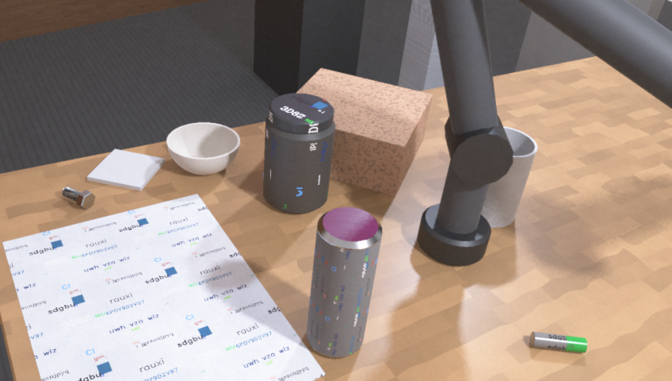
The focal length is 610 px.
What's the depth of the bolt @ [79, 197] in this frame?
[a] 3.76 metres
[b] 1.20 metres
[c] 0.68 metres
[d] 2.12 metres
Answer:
c
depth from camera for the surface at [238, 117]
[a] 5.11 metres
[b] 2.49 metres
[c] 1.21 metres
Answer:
b
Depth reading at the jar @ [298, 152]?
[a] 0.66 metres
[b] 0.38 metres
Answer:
a
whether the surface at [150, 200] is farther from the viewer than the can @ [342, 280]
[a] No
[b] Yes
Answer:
b
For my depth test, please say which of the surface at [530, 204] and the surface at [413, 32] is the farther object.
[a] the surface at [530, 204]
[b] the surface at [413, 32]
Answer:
b
